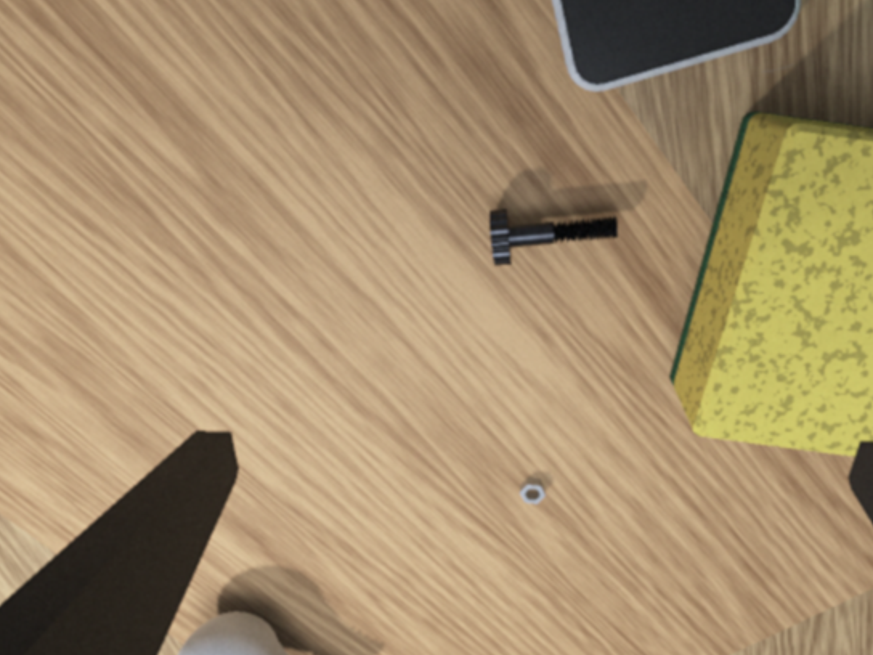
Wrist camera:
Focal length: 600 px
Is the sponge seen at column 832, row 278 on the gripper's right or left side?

right

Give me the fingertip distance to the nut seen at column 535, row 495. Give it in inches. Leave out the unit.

6.6

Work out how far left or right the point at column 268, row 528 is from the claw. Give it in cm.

left: 11.3

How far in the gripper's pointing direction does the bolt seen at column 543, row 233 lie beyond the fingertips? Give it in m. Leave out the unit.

0.112

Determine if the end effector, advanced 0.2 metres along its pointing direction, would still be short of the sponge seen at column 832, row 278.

no

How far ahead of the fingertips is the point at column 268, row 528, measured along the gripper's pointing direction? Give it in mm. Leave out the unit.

126

